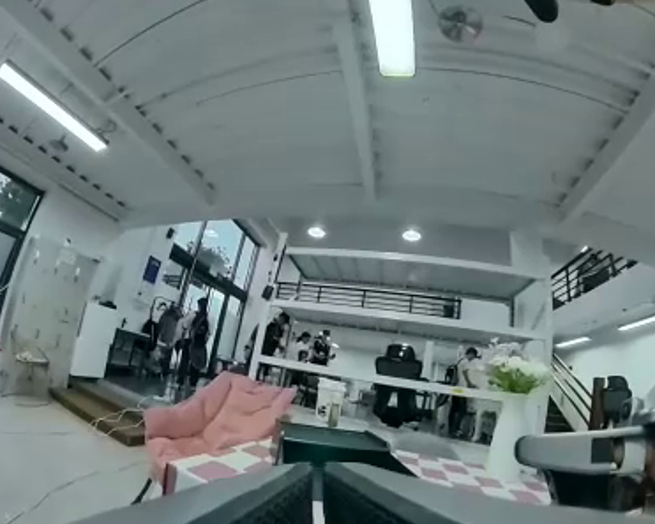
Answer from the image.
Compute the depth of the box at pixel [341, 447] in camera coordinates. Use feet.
1.5 feet
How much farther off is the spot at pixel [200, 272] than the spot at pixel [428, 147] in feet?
11.9 feet
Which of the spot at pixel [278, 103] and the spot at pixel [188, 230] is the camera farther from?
the spot at pixel [188, 230]
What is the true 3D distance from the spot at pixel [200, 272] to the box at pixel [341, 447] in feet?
20.3 feet
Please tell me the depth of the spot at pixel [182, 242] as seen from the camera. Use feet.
17.9 feet
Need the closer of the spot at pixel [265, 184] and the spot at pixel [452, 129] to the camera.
the spot at pixel [452, 129]
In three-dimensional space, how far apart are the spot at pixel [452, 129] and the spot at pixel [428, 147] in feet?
0.9 feet
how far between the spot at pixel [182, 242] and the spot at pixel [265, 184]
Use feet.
11.0 feet
